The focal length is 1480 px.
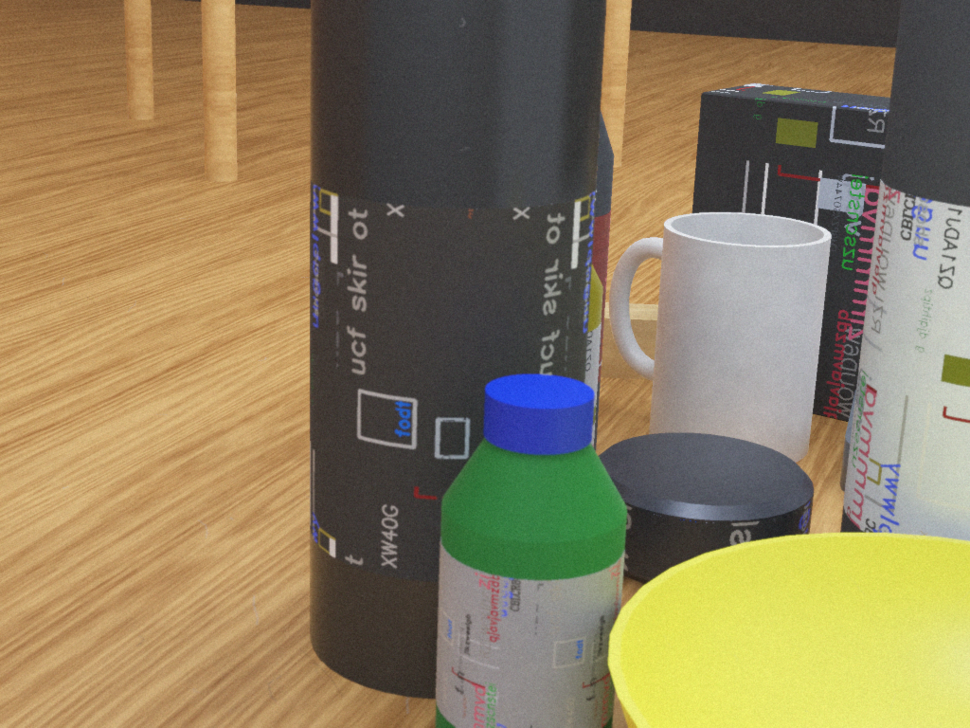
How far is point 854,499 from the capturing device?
504 mm

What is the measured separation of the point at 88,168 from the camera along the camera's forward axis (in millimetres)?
1327

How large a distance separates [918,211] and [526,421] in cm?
15.3

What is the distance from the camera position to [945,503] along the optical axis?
1.546 feet

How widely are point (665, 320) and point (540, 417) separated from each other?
0.286 m

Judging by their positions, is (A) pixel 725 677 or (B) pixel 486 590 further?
(A) pixel 725 677

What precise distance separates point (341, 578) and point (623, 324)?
29.7 cm

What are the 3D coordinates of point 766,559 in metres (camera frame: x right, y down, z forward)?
(0.087, 0.060, 0.456)

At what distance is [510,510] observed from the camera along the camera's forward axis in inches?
15.55

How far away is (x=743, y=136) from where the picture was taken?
2.390 feet

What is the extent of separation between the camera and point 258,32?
2.725 m

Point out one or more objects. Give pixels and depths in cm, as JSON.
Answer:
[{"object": "bottle", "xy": [529, 567], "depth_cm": 39.4}, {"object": "mug", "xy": [730, 326], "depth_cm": 64.5}]

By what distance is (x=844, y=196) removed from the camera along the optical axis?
706mm

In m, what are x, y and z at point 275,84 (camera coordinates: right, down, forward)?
(-0.279, -0.371, 1.972)

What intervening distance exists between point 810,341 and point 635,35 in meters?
2.408

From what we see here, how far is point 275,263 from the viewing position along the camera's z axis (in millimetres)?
1008

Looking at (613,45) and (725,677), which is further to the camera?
(613,45)

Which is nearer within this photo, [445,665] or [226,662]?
[445,665]
